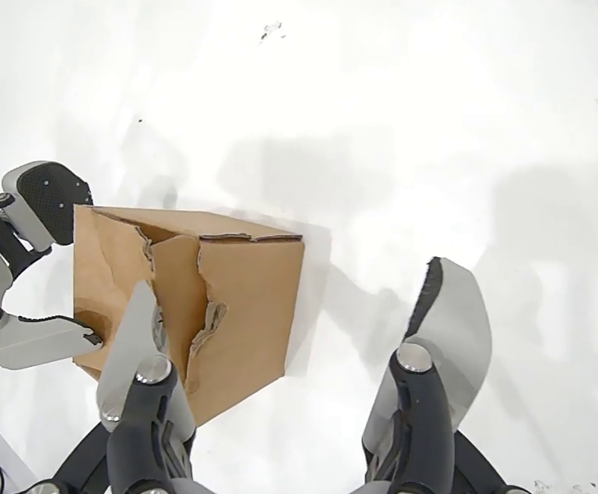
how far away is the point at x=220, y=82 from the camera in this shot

8.8 in

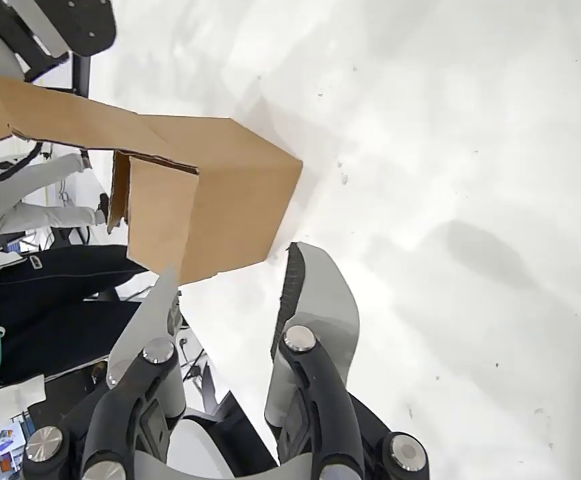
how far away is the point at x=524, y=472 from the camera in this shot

6.1 in

